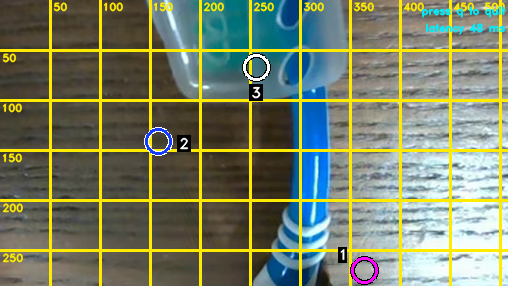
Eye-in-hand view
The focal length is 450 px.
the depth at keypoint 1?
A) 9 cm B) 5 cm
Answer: A
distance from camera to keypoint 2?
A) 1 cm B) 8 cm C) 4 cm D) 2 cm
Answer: B
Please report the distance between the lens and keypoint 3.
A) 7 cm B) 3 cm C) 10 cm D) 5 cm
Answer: A
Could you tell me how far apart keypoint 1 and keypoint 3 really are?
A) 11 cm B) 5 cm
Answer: B
